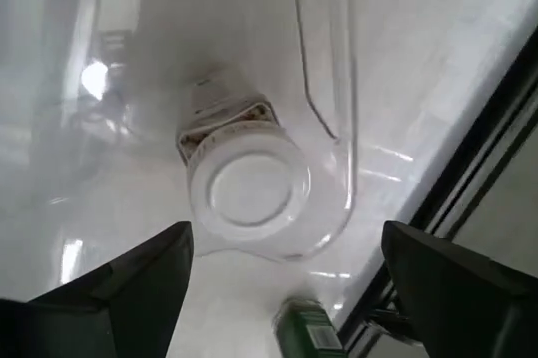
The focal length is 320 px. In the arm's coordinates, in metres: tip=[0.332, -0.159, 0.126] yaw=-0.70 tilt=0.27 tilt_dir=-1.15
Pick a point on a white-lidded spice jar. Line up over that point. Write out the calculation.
White-lidded spice jar: pixel (246, 183)
Going straight down, the gripper lands at: (289, 222)
Error right in the picture ≈ -0.014 m
Error up in the picture ≈ 0.017 m
Picture right, in the arm's axes = (cos(yaw), sin(yaw)) = (cos(-0.70), sin(-0.70)) = (0.765, -0.644)
Picture up, in the arm's axes = (-sin(yaw), cos(yaw)) = (0.644, 0.765)
Move = error right * picture right + error up * picture up = -0.014 * (0.765, -0.644) + 0.017 * (0.644, 0.765) = (0.000, 0.022) m
New position = tip + move = (0.332, -0.159) + (0.000, 0.022) = (0.332, -0.137) m
Length of the move = sqrt(0.000^2 + 0.022^2) = 0.022 m
Already lined up (within 0.02 m)? 0.022 >= 0.02, so no
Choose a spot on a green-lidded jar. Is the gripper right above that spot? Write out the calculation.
Green-lidded jar: pixel (307, 328)
Going straight down, the gripper lands at: (289, 222)
Error right in the picture ≈ 0.053 m
Error up in the picture ≈ -0.182 m
Picture right, in the arm's axes = (cos(yaw), sin(yaw)) = (cos(-0.70), sin(-0.70)) = (0.765, -0.644)
Picture up, in the arm's axes = (-sin(yaw), cos(yaw)) = (0.644, 0.765)
Move = error right * picture right + error up * picture up = 0.053 * (0.765, -0.644) + (-0.182) * (0.644, 0.765) = (-0.077, -0.173) m
New position = tip + move = (0.332, -0.159) + (-0.077, -0.173) = (0.255, -0.332) m
Length of the move = sqrt((-0.077)^2 + (-0.173)^2) = 0.189 m
Lined up (within 0.02 m)? 0.189 >= 0.02, so no
